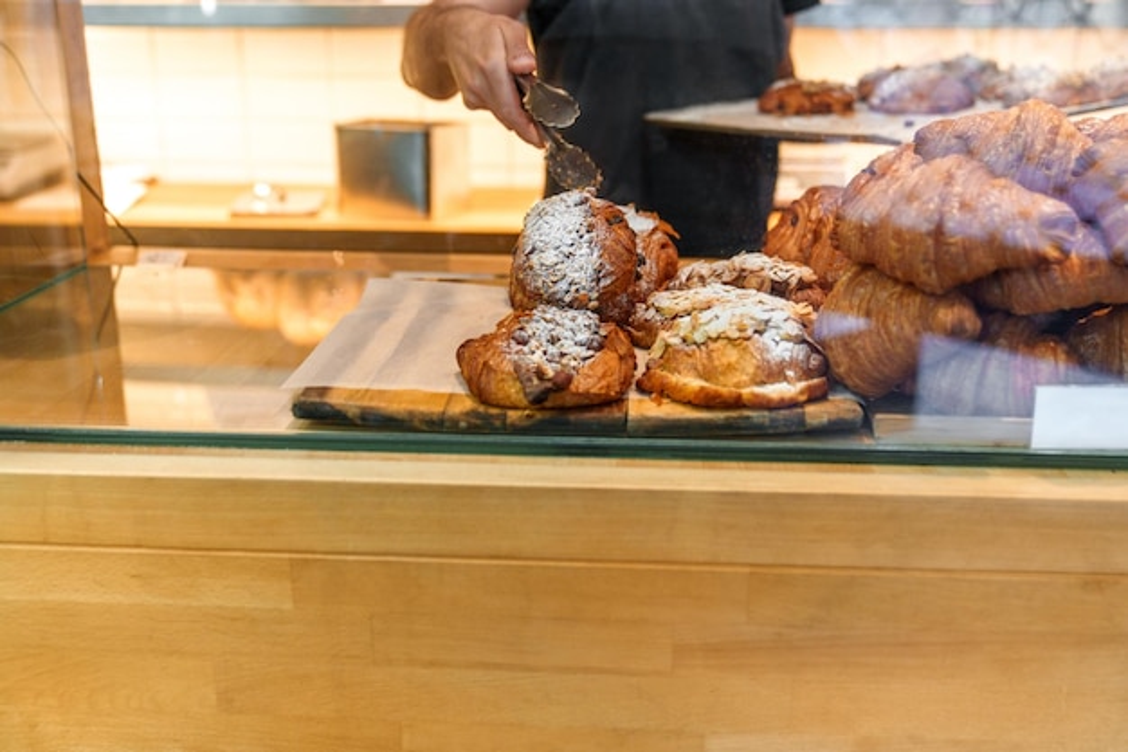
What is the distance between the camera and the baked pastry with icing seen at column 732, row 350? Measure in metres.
1.114
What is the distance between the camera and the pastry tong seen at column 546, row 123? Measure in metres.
1.304
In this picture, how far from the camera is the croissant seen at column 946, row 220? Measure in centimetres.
104.5
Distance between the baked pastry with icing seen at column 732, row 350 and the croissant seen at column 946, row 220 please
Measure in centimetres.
15.8
